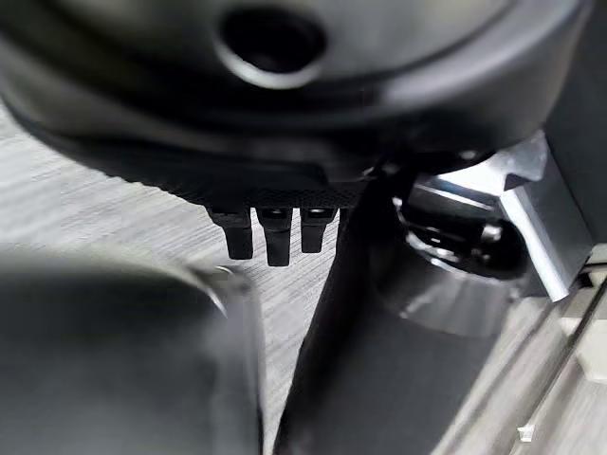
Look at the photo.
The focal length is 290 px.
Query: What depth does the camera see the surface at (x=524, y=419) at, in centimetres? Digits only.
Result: 88.0
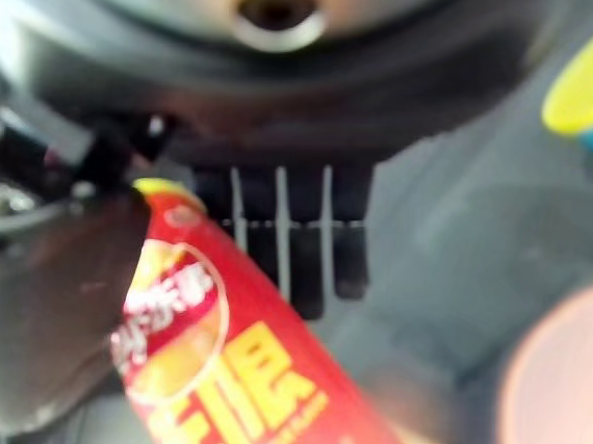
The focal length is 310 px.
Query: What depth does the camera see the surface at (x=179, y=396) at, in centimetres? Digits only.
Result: 8.5
